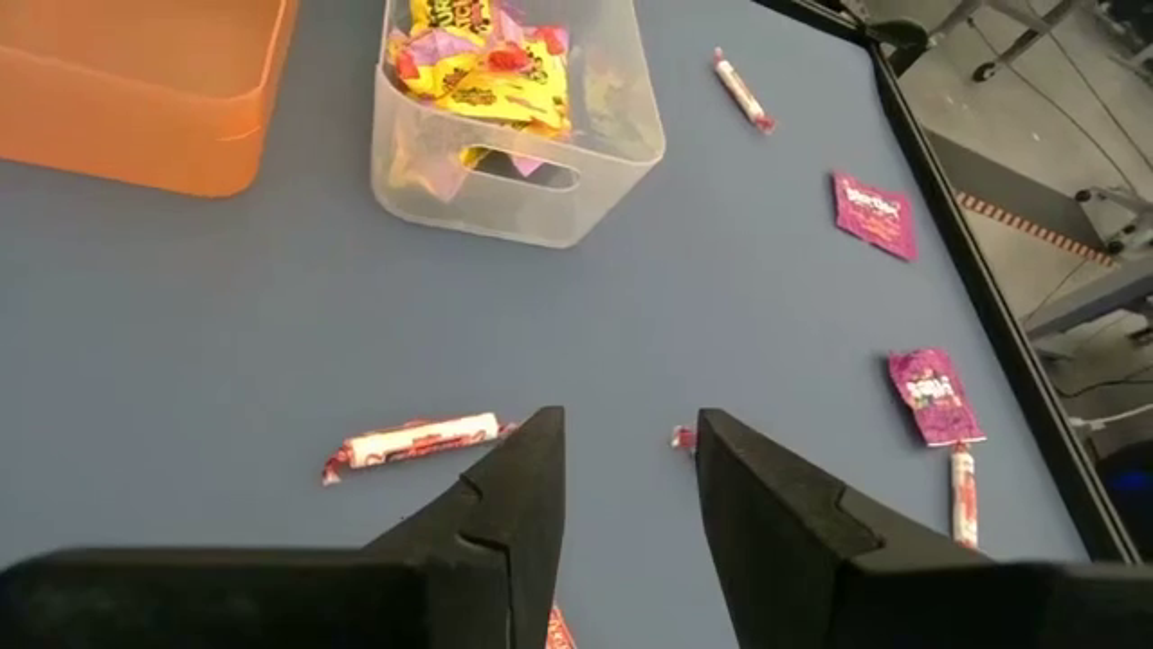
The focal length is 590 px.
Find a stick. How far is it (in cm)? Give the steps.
Position in the image: (411, 442)
Endpoints: (326, 464), (496, 419)
Apparent size = sqrt((496 - 326)^2 + (464 - 419)^2) = 176 px
Physical size: about 7.3 cm
Distance from the camera = focal length * physical size / apparent size = 590 * 7.3 / 176 = 24.5 cm
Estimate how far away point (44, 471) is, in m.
0.20
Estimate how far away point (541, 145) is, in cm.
26.4
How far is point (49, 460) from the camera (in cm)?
20.0
